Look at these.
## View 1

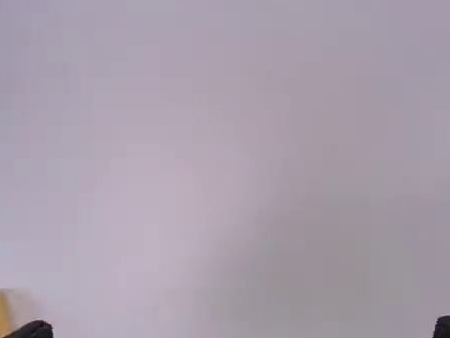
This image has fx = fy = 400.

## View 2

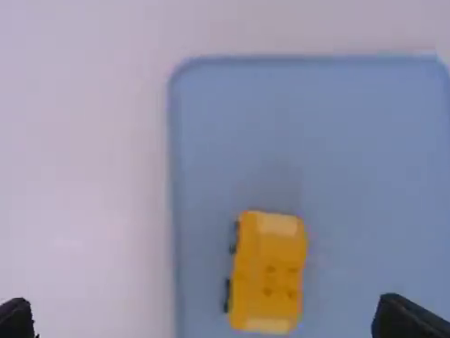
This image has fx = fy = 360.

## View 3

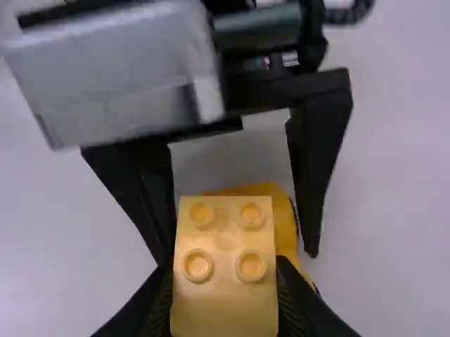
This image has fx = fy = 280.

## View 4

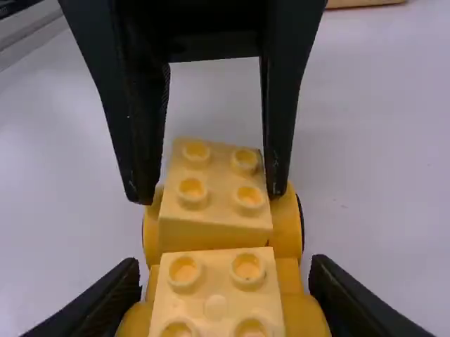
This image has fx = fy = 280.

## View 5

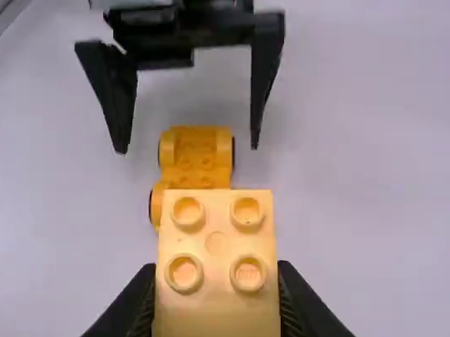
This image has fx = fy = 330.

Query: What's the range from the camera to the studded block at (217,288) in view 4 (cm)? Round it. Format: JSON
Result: {"estimate_cm": 7}
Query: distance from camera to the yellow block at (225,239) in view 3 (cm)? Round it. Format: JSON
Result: {"estimate_cm": 9}
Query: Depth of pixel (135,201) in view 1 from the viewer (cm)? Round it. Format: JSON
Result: {"estimate_cm": 22}
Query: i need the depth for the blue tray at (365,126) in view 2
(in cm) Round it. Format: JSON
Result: {"estimate_cm": 35}
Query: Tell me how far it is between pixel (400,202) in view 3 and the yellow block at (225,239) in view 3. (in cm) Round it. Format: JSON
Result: {"estimate_cm": 13}
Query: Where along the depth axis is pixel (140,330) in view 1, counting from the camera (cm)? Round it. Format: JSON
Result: {"estimate_cm": 22}
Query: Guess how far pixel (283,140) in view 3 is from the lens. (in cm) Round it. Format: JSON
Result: {"estimate_cm": 20}
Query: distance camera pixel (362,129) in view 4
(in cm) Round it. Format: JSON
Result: {"estimate_cm": 17}
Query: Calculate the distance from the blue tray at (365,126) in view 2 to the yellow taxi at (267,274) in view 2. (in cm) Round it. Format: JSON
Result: {"estimate_cm": 18}
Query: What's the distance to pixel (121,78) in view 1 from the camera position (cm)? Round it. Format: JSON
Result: {"estimate_cm": 23}
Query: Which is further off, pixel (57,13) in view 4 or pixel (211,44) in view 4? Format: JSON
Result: {"estimate": "pixel (57,13) in view 4"}
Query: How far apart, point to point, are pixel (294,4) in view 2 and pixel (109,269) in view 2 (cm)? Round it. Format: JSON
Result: {"estimate_cm": 30}
